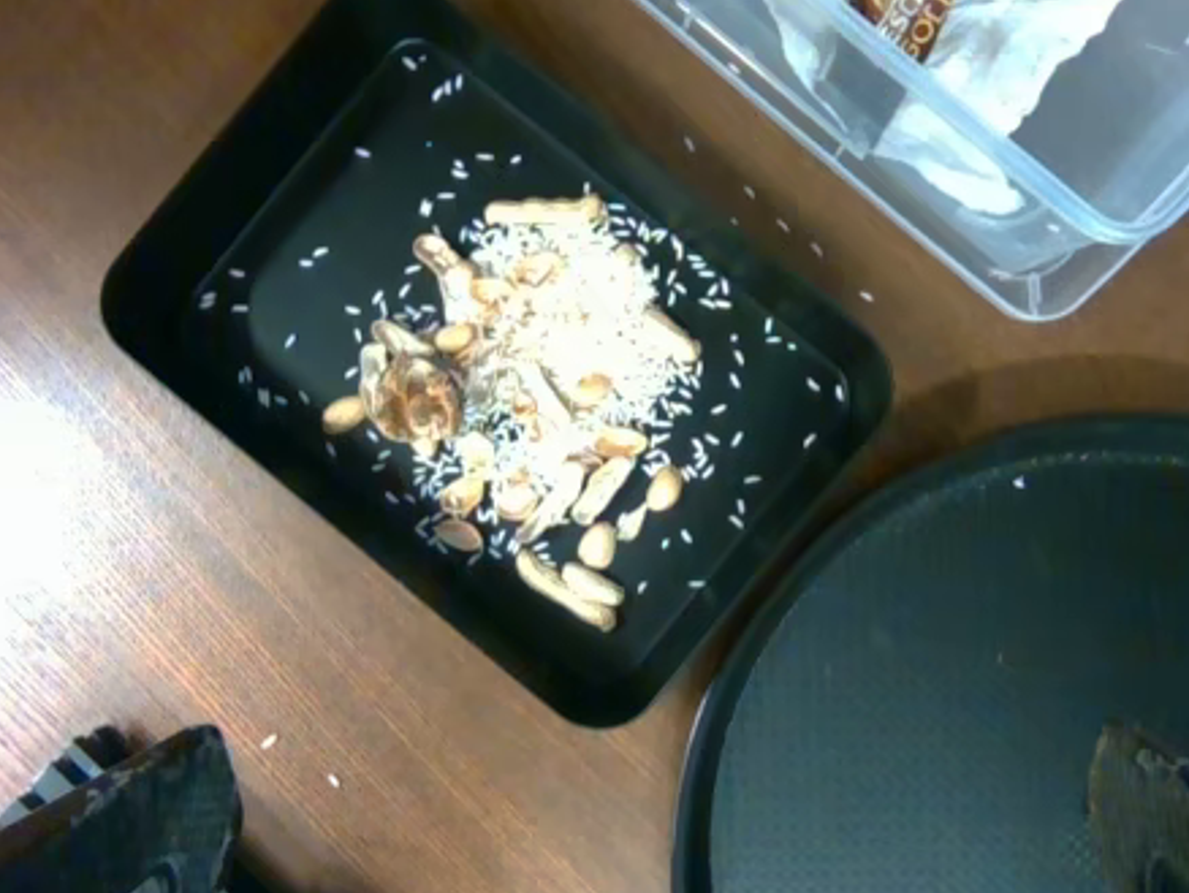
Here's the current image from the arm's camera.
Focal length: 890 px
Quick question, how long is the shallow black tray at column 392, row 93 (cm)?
27.9 cm.
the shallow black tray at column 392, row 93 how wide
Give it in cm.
19.8 cm.
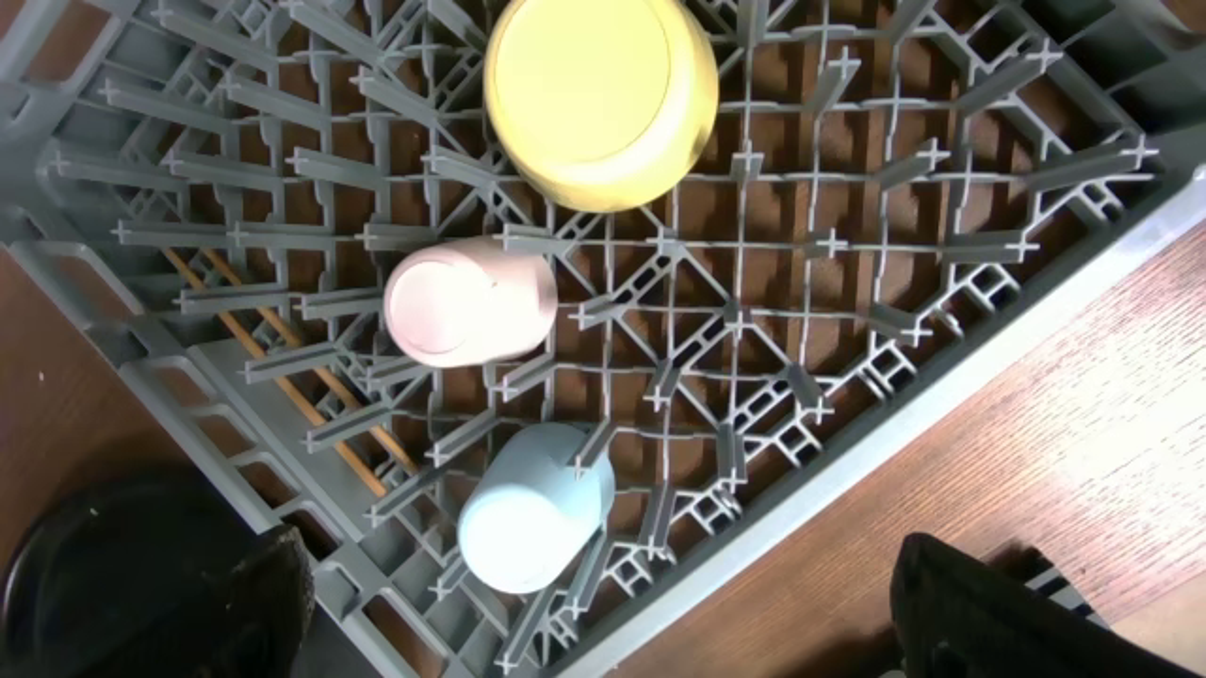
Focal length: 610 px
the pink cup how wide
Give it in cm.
6.0 cm.
